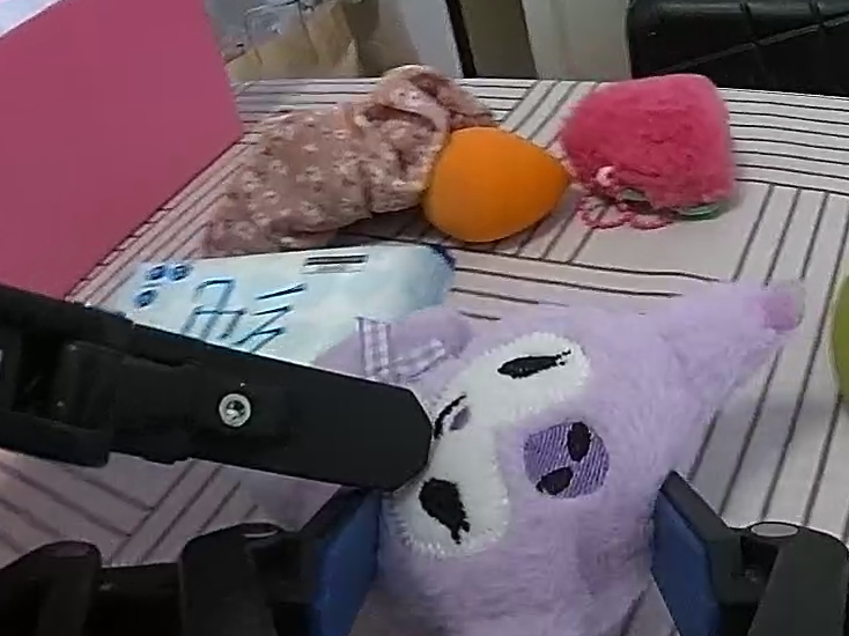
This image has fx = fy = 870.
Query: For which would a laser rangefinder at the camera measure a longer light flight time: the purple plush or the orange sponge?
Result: The orange sponge.
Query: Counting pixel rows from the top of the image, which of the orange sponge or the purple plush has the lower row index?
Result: The orange sponge.
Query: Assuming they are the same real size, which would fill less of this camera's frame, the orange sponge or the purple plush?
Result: The orange sponge.
